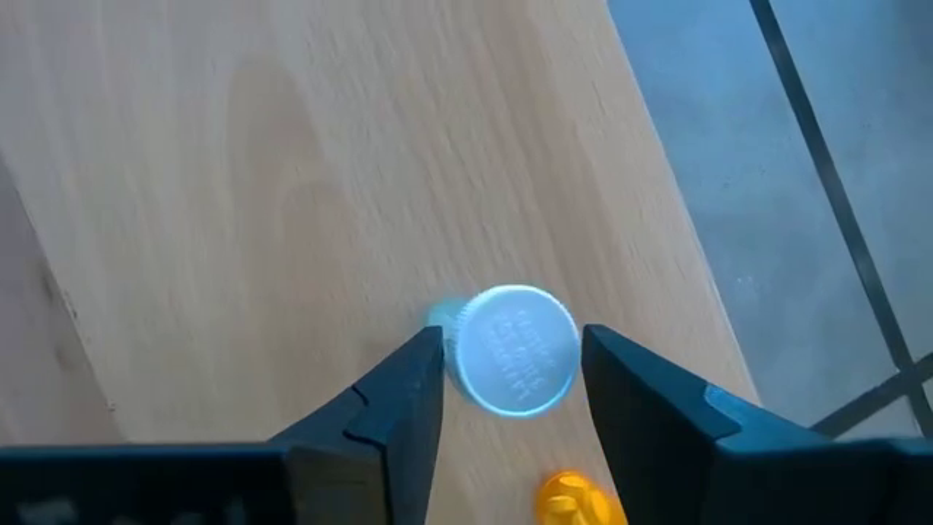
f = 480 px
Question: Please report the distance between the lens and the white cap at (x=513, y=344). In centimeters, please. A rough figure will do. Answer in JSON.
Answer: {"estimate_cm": 10}

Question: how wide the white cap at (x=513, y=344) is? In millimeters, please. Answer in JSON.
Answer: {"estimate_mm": 28}

